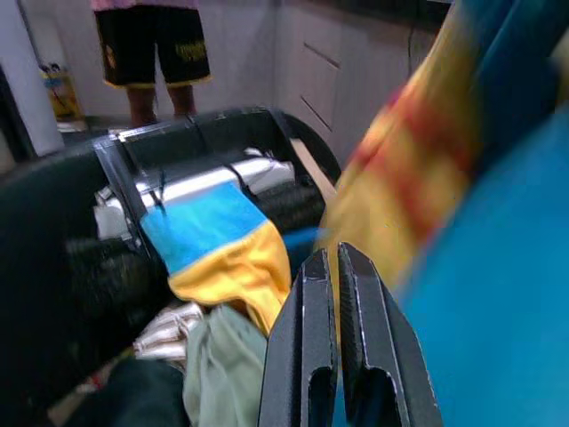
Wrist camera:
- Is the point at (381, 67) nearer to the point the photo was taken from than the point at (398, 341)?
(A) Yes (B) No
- B
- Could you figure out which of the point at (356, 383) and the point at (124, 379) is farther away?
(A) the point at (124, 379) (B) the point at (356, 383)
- A
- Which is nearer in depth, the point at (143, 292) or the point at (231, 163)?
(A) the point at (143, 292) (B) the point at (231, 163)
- A
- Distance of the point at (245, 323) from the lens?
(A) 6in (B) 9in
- B
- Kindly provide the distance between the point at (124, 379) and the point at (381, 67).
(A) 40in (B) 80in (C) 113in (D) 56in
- A
